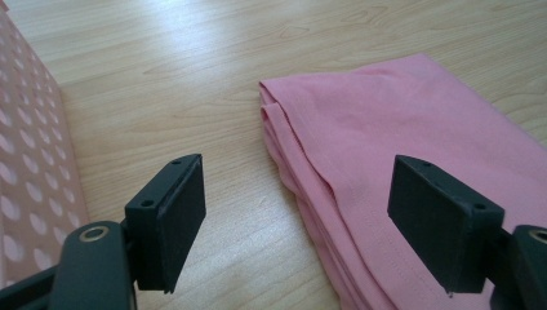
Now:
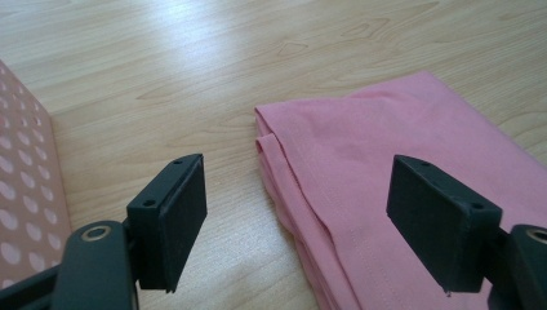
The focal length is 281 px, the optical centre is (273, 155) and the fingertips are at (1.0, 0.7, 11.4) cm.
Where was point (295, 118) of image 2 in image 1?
[298, 90]
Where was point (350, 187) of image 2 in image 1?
[350, 153]
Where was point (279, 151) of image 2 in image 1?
[283, 118]
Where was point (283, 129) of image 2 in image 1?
[286, 100]
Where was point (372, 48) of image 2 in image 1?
[370, 33]
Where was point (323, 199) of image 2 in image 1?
[325, 161]
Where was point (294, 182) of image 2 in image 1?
[298, 146]
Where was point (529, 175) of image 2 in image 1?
[517, 142]
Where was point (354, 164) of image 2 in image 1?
[353, 133]
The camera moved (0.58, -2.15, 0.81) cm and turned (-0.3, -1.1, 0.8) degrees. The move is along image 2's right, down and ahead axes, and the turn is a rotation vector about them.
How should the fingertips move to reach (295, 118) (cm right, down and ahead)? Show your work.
In image 1: (298, 90)
Lens distortion: small
Corrected for the turn = (298, 90) rotated by (0.3, 1.1, -0.8) degrees = (303, 88)
Parallax in y = 88 - 118 = -30 px
Pixels from centre = 88 - 155 = -67 px
Depth = (focal length * move down - pixels from centre * move ahead) / parallax = (281 * (-2.15) - (-67) * 0.81) / (-30) = (-604.15 - (-54.27)) / (-30) = -549.88 / (-30) = 18.3 cm
Right of the camera = (x - centre x) * depth / focal length = (295 - 273) * 18.3 / 281 = 1.4 cm
Down from the camera = (y - centre y) * depth / focal length = (118 - 155) * 18.3 / 281 = -2.4 cm
From the fingertips = (right, down, depth) - fingertips = (1.4, -2.4, 18.3) - (1.0, 0.7, 11.4) = (0.4, -3.1, 6.9) cm
Would the fingertips close on that exact spot? no
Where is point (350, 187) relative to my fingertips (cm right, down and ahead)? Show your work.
In image 1: (350, 153)
Lens distortion: small
Corrected for the turn = (350, 153) rotated by (0.3, 1.1, -0.8) degrees = (356, 150)
Parallax in y = 150 - 187 = -37 px
Pixels from centre = 150 - 155 = -5 px
Depth = (focal length * move down - pixels from centre * move ahead) / parallax = (281 * (-2.15) - (-5) * 0.81) / (-37) = (-604.15 - (-4.05)) / (-37) = -600.1 / (-37) = 16.2 cm
Right of the camera = (x - centre x) * depth / focal length = (350 - 273) * 16.2 / 281 = 4.4 cm
Down from the camera = (y - centre y) * depth / focal length = (187 - 155) * 16.2 / 281 = 1.8 cm
From the fingertips = (right, down, depth) - fingertips = (4.4, 1.8, 16.2) - (1.0, 0.7, 11.4) = (3.4, 1.1, 4.8) cm
Would the fingertips close on that exact spot? no
